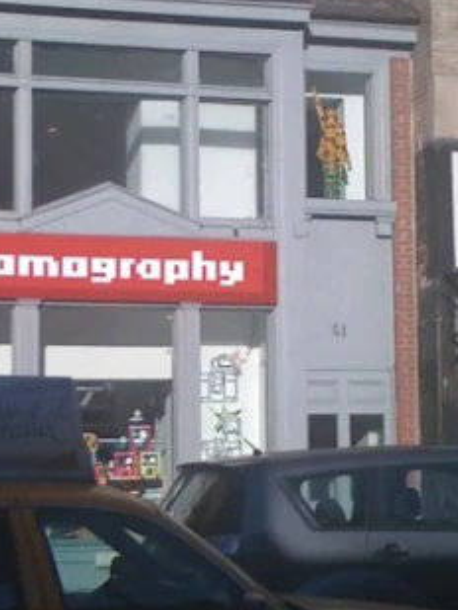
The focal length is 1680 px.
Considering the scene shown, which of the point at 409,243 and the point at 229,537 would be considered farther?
the point at 409,243

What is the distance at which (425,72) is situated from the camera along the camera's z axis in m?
19.0

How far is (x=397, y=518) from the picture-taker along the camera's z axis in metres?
10.2

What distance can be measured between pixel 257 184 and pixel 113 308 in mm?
2177

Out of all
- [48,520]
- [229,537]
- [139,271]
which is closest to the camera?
[48,520]

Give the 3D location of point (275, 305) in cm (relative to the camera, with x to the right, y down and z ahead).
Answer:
(49, 0, 1817)

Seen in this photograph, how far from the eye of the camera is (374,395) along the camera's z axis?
18.6 metres

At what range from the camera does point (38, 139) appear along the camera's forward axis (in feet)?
58.6

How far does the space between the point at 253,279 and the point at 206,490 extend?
26.0 ft

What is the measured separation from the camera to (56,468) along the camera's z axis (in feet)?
21.5

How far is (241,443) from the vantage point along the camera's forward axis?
1816cm

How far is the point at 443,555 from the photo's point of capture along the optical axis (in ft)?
33.3

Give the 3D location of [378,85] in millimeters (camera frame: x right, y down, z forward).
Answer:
(1672, -2468, 19184)

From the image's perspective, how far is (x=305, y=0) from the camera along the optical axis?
729 inches

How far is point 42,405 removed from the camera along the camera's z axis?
6.70 metres

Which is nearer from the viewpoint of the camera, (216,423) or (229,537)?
(229,537)

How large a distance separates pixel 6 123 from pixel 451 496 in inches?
346

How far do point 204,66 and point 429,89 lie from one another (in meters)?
2.54

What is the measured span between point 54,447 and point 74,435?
0.38 ft

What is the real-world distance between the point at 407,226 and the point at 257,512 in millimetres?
9498

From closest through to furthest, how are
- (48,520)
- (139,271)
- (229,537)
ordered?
(48,520) < (229,537) < (139,271)

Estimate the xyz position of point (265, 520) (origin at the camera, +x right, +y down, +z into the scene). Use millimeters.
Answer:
(211, 1247, 9774)

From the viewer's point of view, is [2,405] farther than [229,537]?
No
